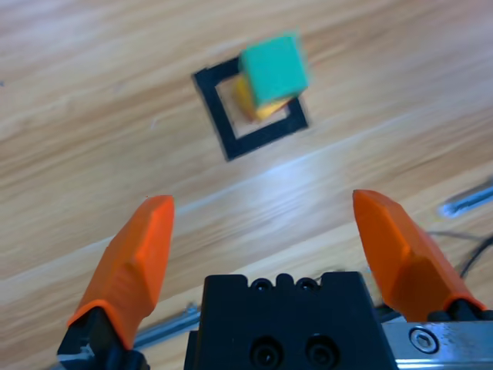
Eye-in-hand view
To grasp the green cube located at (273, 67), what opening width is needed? 4.3 centimeters.
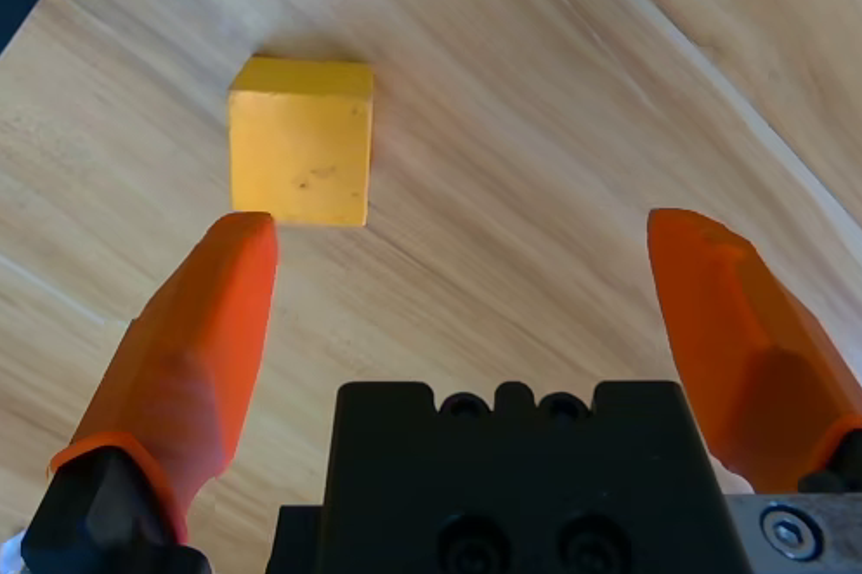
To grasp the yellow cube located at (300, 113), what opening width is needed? 3.9 centimeters.
